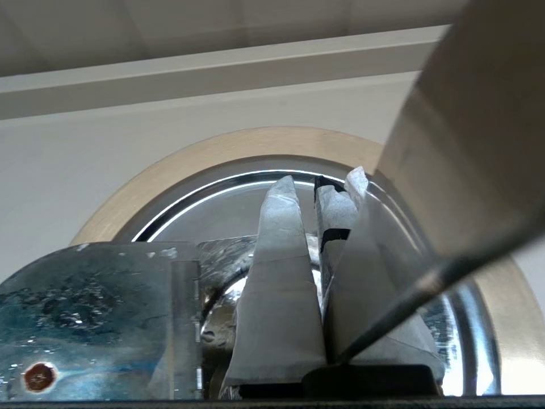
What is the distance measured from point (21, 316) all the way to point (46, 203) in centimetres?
9.7

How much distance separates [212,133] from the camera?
263 mm

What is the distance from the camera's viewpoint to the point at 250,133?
0.814 ft

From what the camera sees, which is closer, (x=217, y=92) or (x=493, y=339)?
(x=493, y=339)

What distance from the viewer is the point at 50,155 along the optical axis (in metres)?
0.255

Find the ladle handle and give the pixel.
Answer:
[510, 113]

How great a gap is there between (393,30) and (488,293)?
18.7cm

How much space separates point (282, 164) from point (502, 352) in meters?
0.160

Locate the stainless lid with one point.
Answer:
(72, 318)

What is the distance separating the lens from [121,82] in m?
0.249

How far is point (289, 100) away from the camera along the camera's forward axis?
10.59 inches

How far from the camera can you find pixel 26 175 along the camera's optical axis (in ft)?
0.813

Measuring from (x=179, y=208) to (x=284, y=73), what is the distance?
0.120 m

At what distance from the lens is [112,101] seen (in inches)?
10.36

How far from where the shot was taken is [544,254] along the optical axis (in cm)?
21.2

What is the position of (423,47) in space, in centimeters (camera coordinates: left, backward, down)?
(-10.7, -25.4, -11.1)

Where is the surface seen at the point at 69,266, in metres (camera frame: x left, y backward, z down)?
(0.102, -0.185, 0.031)

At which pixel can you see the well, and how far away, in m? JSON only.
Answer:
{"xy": [232, 144], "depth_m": 0.245}
